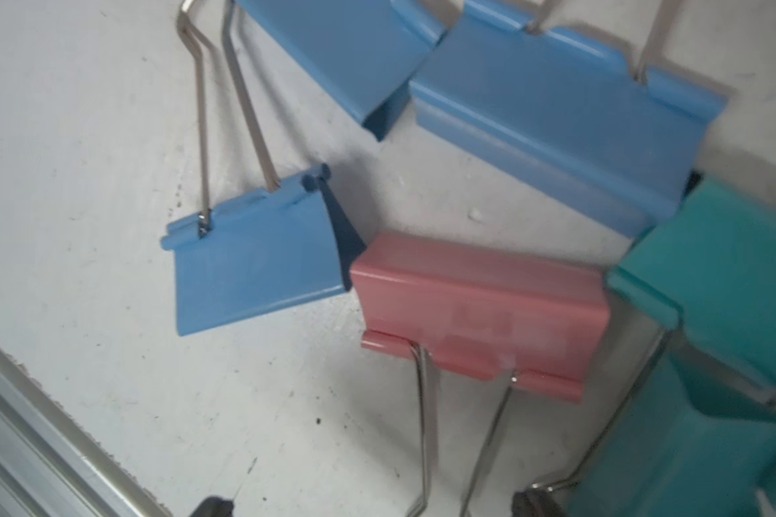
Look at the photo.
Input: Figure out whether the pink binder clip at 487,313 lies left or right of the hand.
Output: right
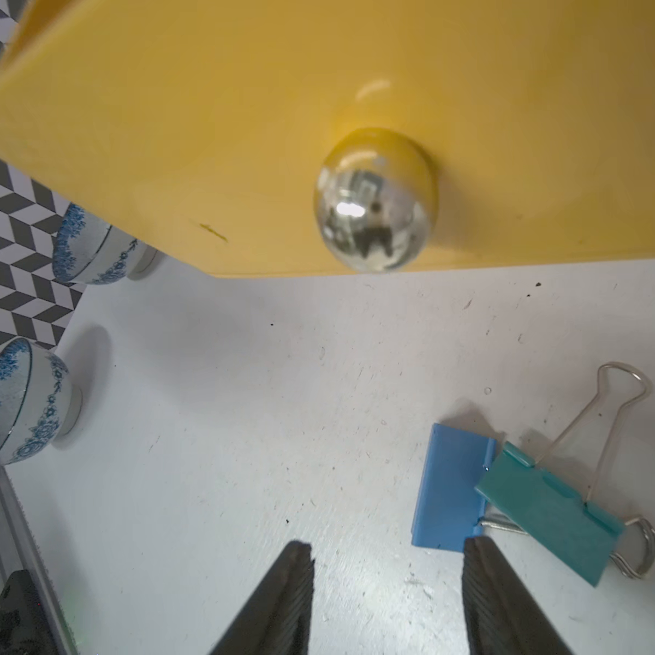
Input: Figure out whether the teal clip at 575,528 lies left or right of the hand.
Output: right
